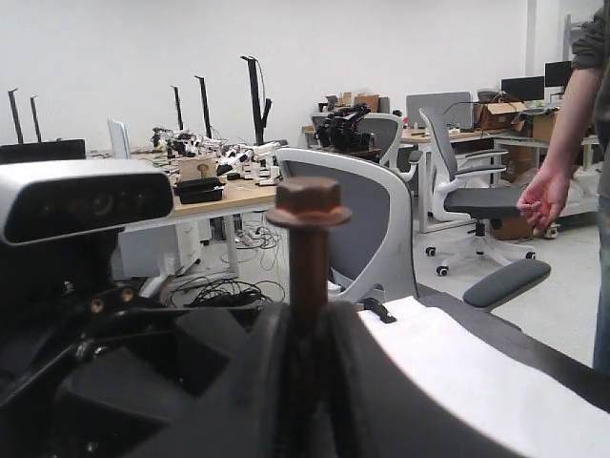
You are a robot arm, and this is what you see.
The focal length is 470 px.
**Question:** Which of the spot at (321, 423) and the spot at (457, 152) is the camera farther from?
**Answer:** spot at (457, 152)

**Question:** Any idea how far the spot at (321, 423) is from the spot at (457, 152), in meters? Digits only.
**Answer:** 3.59

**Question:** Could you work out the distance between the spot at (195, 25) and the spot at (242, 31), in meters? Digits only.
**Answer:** 0.44

